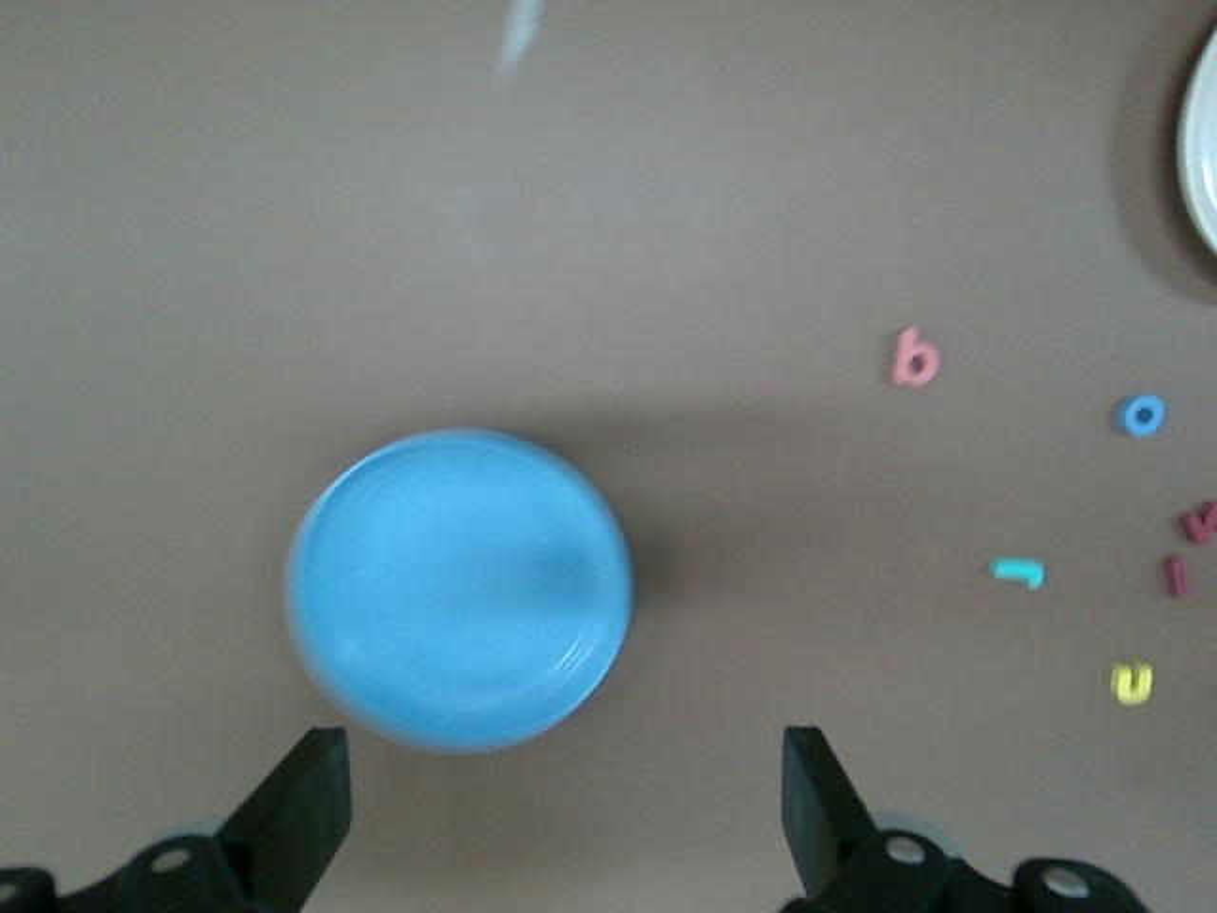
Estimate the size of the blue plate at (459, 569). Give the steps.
True size ≈ 20.1 cm
Edges: (288, 590), (630, 590)
Size in the image = 630 - 288 = 342 px
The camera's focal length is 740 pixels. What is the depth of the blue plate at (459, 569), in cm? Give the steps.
Depth = focal length * true size / size in the image = 740 * 20.1 / 342 = 43.5 cm
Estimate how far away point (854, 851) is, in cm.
11.0
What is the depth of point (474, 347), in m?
0.431
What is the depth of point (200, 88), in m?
0.395
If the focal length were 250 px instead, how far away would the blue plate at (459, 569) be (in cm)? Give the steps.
Depth = focal length * true size / size in the image = 250 * 20.1 / 342 = 14.7 cm
